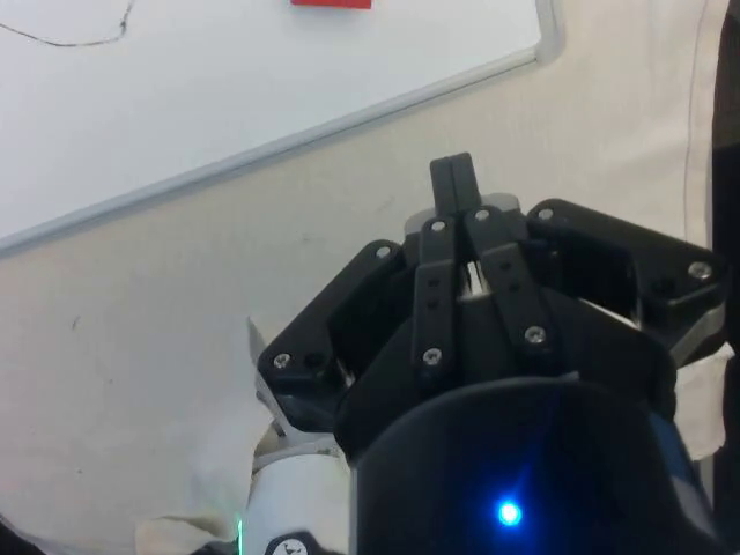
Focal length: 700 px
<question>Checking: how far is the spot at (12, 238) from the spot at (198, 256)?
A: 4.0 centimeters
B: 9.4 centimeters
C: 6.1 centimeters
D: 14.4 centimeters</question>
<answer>D: 14.4 centimeters</answer>
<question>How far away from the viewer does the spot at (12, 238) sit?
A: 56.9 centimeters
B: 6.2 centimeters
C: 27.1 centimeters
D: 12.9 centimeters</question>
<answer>A: 56.9 centimeters</answer>
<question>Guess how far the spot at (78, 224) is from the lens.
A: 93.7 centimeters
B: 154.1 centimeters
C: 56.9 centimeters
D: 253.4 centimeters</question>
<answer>C: 56.9 centimeters</answer>
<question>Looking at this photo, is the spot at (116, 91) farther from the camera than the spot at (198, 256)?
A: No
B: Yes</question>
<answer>A: No</answer>
